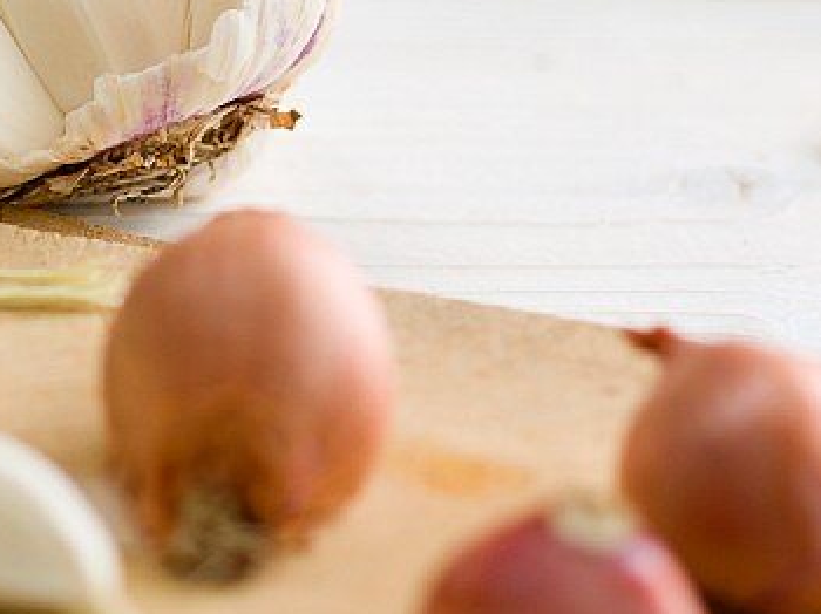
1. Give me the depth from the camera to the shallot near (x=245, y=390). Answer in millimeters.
443 mm, roughly.
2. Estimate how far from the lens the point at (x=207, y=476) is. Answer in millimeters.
I'd say 443 mm.
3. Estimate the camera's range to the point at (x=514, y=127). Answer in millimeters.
Roughly 560 mm from the viewpoint.
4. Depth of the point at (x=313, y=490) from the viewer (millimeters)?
It's roughly 443 mm from the lens.
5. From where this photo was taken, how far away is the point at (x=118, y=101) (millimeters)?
I'd say 508 mm.
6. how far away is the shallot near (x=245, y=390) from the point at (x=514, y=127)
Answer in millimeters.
About 124 mm, straight-line.
